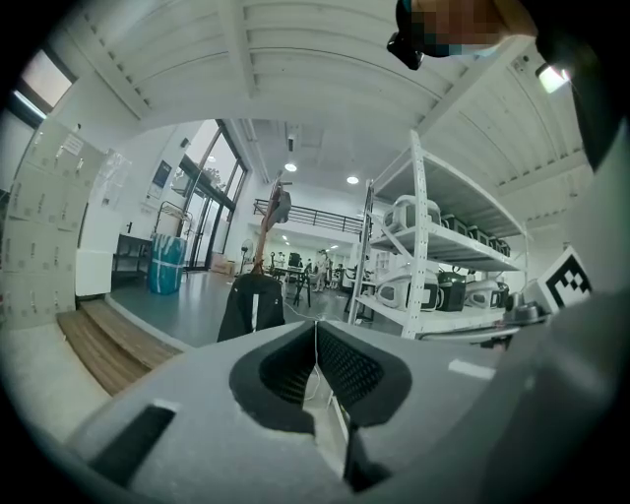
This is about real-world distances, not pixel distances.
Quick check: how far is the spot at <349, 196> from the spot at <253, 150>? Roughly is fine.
approximately 452 centimeters
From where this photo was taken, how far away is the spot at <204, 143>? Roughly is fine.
approximately 281 centimeters
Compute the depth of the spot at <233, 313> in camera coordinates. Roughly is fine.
approximately 57 centimeters
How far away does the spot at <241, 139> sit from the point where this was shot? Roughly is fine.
approximately 390 centimeters
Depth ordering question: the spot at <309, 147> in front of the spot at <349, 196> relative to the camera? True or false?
true
